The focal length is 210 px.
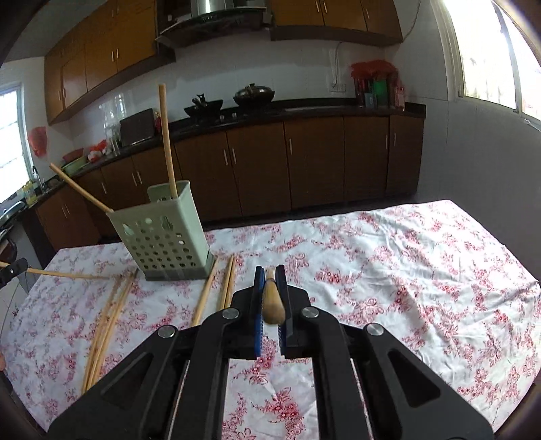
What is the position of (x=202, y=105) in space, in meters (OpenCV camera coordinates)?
(-0.474, -0.802, 1.259)

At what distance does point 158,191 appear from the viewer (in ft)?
0.932

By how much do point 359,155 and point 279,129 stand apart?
0.613 metres

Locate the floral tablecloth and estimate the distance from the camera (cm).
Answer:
[389, 267], 27.3 cm

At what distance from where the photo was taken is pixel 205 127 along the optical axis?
126.7 cm

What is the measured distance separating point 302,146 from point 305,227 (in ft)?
3.515

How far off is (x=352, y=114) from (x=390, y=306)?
53.45 inches

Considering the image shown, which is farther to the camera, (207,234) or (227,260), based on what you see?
(207,234)

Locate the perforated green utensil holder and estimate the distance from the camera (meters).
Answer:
[166,237], 0.265 meters

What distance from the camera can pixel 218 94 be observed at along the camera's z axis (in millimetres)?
1583

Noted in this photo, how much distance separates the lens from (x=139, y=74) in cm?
132.5

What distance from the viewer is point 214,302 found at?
269 millimetres

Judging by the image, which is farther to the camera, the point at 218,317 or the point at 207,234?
the point at 207,234

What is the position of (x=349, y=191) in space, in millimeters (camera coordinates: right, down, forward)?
(612, -217, 1523)

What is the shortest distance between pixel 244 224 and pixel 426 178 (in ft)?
5.144

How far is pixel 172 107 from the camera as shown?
5.233ft

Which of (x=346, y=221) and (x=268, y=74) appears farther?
(x=268, y=74)

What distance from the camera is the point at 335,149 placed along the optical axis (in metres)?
1.345

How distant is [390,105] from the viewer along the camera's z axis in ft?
4.653
